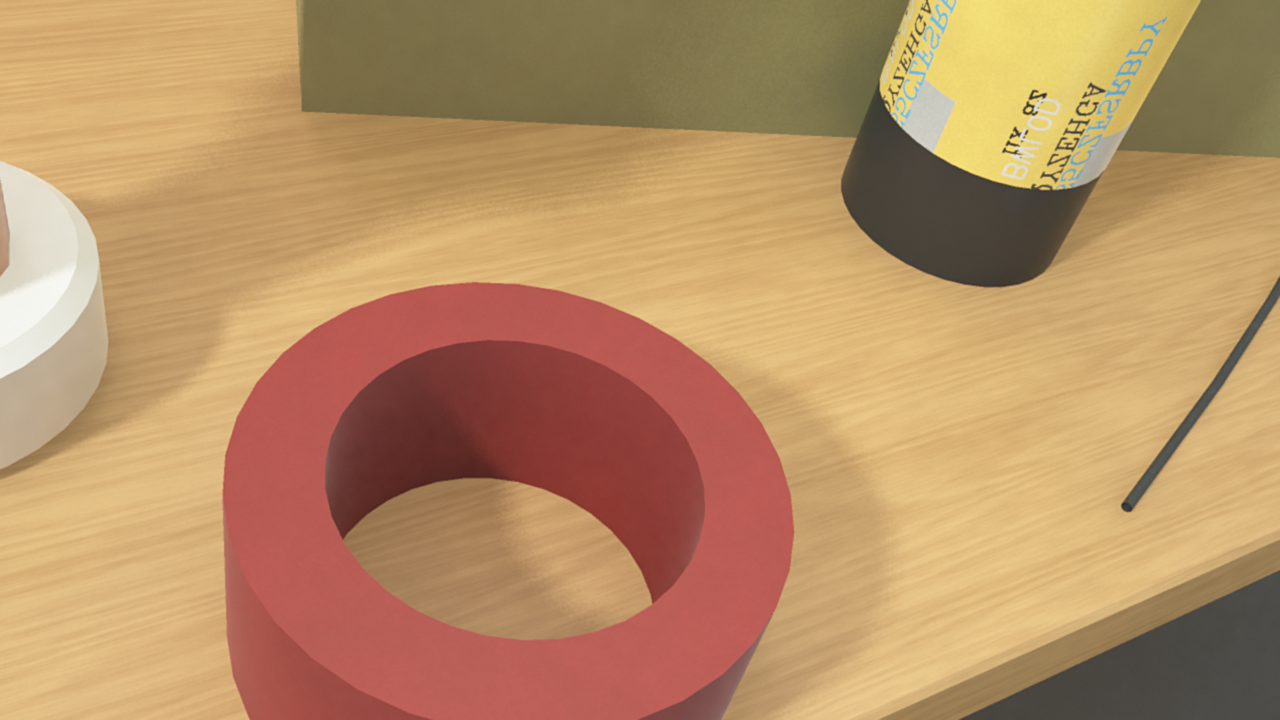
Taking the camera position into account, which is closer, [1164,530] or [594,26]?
[1164,530]

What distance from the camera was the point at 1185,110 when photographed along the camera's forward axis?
0.48 meters

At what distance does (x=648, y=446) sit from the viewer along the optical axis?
0.950 feet

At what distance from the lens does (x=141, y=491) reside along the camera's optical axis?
29.5 centimetres

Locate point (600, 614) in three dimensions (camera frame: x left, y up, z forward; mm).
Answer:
(9, -58, 297)

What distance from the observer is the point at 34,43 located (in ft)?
1.32

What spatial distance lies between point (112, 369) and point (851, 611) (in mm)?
190

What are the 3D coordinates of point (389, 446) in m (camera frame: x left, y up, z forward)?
(0.056, -0.019, 0.292)

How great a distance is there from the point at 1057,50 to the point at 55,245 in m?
0.26

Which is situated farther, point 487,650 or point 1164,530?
point 1164,530

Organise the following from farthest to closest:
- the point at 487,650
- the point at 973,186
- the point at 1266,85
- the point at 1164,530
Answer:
1. the point at 1266,85
2. the point at 973,186
3. the point at 1164,530
4. the point at 487,650

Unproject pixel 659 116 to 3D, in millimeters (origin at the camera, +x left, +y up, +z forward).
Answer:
(-7, 82, 435)

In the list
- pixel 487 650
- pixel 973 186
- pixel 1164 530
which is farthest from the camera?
pixel 973 186

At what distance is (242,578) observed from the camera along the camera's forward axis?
0.763 ft

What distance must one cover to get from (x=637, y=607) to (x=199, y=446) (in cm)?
11.0

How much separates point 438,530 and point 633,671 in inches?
3.42

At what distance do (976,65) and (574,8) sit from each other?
4.80 inches

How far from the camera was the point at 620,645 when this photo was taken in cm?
23.6

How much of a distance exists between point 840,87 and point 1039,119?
0.09 m

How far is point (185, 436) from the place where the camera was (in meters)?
0.31

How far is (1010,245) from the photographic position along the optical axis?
402 millimetres

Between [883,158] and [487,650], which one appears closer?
[487,650]

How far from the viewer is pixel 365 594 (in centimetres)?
23.3
